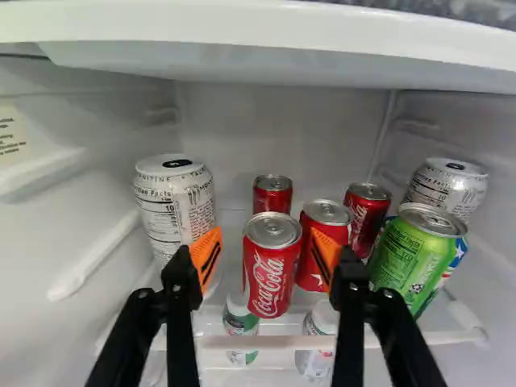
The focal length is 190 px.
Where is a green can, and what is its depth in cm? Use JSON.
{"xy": [414, 254], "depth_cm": 16.3}
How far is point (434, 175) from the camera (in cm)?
19.5
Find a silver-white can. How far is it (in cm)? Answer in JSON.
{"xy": [445, 187], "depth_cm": 18.7}
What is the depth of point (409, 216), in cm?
17.7
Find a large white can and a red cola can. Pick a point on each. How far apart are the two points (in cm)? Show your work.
Large white can: at (174, 205), depth ≈ 15.3 cm
Red cola can: at (271, 274), depth ≈ 17.1 cm
Difference across the image ≈ 9.9 cm
Depth difference = 17.1 − 15.3 = 1.8 cm
Distance = √(difference across the image² + depth difference²) = √(9.9² + 1.8²) = 10.1 cm
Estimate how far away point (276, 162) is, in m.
0.393
